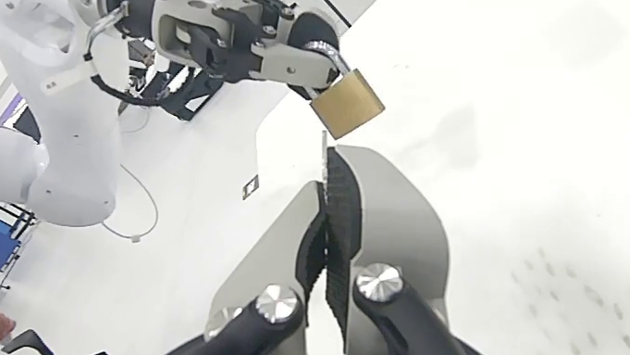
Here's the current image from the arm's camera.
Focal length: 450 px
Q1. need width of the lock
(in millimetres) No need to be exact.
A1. The real-world width of the lock is close to 38 mm.

